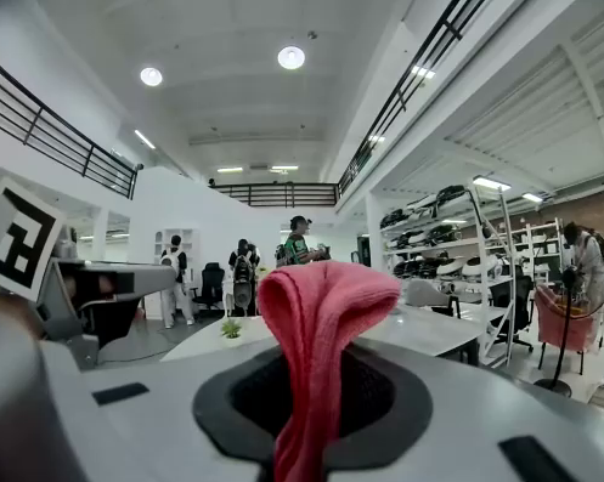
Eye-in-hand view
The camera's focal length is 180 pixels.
Please verify whether the lens is less than 50 feet from the spot at (282,170). yes
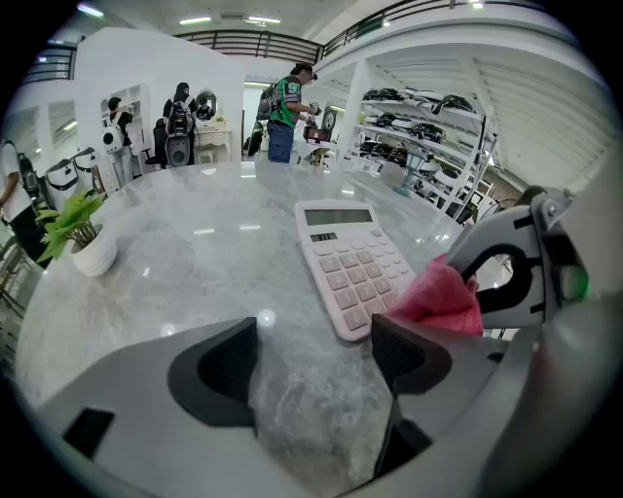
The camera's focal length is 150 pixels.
Please verify whether the lens is less than 0.4 feet from the spot at (438,273). yes
